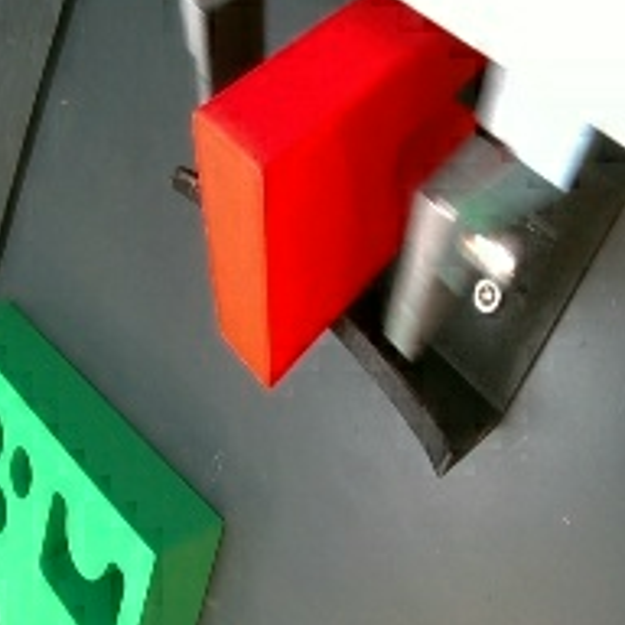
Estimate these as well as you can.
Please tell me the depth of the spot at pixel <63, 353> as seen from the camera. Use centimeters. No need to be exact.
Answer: 33 cm
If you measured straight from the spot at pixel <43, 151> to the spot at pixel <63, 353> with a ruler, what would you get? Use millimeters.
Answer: 109 mm
